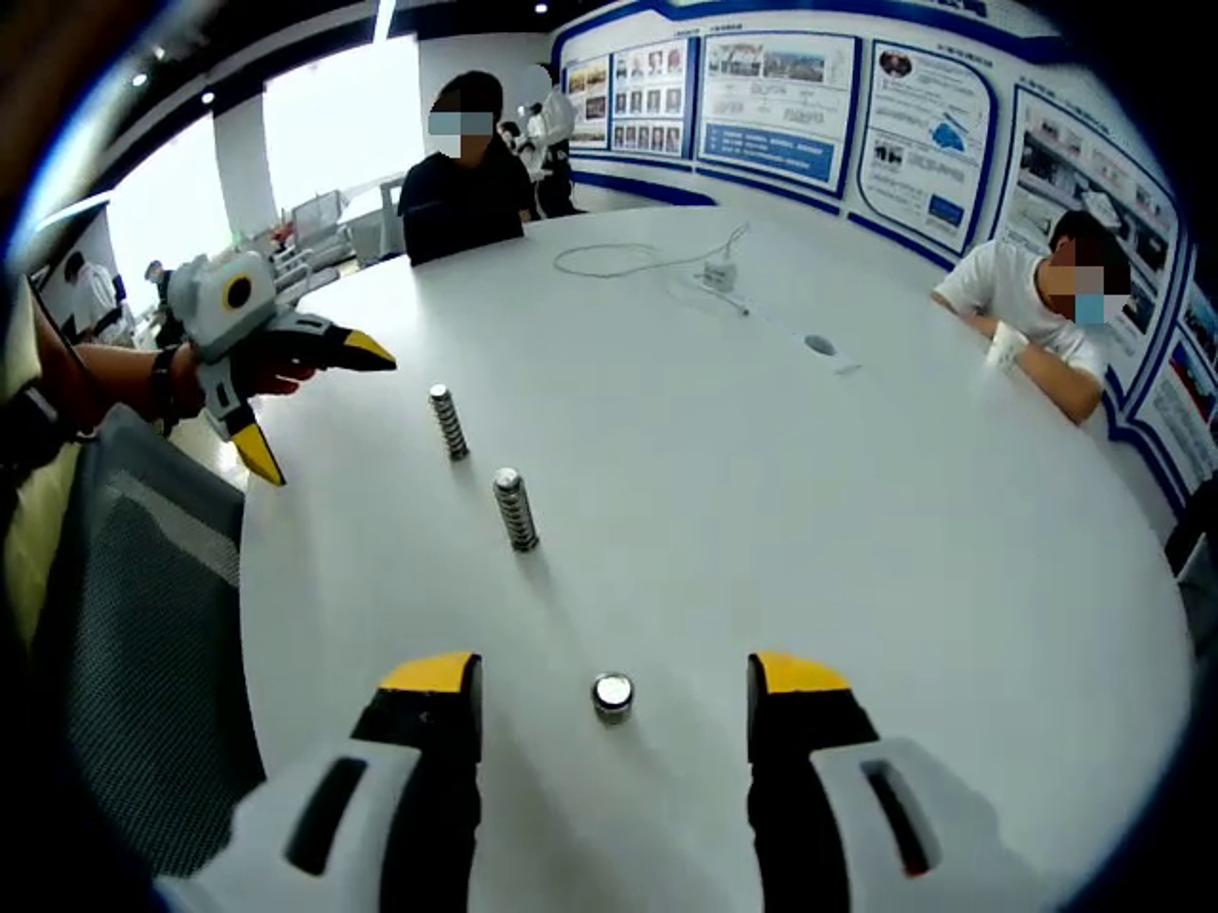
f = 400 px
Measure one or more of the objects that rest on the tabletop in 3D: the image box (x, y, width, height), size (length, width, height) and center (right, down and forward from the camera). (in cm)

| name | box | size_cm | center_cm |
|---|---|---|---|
| small silver metal cylinder | [493, 468, 46, 84] | [1.4, 1.1, 5.8] | [-4.8, 3.1, 20.6] |

